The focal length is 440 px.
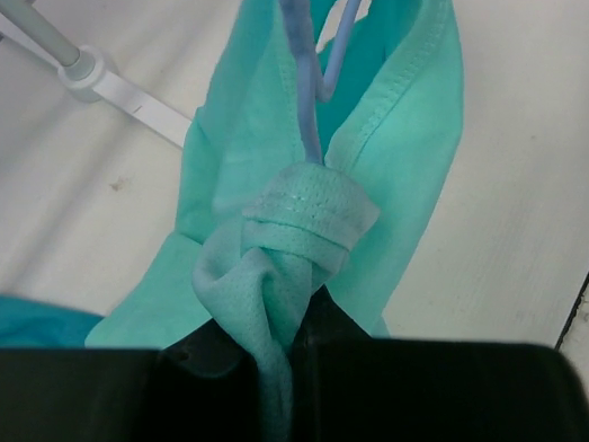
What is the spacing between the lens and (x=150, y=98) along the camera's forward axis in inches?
18.67

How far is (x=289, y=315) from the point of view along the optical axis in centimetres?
9.6

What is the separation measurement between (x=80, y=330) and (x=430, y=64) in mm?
389

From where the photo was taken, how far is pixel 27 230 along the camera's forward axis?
46.8cm

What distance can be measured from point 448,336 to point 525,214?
13.5 centimetres

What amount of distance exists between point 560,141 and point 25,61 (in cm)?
60.9

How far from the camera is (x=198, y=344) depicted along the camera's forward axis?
8.2cm

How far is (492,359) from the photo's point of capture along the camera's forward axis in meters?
0.033

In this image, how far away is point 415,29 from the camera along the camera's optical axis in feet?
0.524

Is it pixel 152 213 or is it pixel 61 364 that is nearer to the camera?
pixel 61 364

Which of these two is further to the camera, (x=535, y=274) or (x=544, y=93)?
(x=544, y=93)

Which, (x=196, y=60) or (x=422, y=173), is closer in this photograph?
(x=422, y=173)

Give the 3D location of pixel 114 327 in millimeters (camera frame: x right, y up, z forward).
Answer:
(-161, -95, 394)

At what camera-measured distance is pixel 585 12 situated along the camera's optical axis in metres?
0.457

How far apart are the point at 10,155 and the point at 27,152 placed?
0.068 feet

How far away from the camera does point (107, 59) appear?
502 mm

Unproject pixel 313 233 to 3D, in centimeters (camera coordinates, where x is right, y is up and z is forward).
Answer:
(0.4, -0.3, 10.2)
